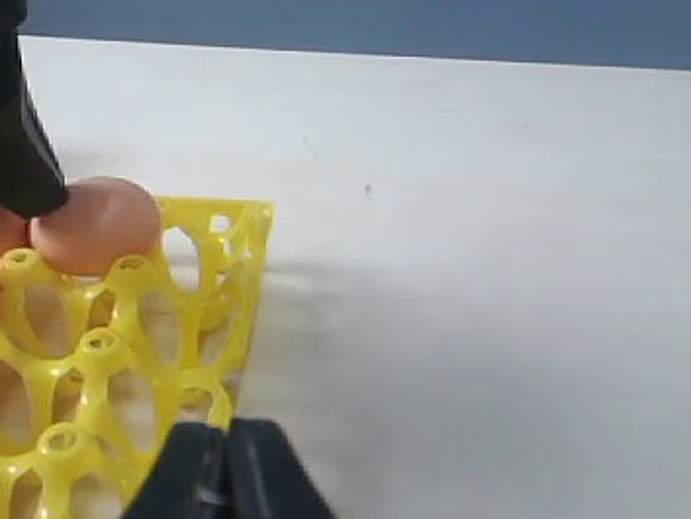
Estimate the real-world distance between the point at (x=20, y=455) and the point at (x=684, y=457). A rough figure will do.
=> About 23 centimetres.
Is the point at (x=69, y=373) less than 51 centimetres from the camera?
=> Yep.
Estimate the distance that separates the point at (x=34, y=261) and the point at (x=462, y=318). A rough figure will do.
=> About 18 centimetres.
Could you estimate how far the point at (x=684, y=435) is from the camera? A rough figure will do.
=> About 37 centimetres.
